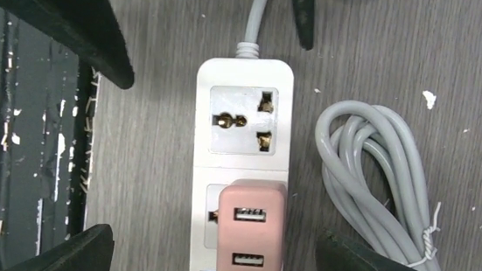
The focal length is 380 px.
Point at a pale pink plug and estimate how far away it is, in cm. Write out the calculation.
Pixel: (252, 199)
Edges: (218, 230), (282, 234)
Span in the image = sqrt((282 - 218)^2 + (234 - 230)^2) = 64 px
Physical span: about 2.5 cm
Distance = focal length * physical span / span in the image = 380 * 2.5 / 64 = 14.8 cm
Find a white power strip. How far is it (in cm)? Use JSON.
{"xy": [245, 86], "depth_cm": 18.8}
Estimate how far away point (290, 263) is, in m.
0.225
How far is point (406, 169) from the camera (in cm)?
19.5
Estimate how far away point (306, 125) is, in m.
0.217
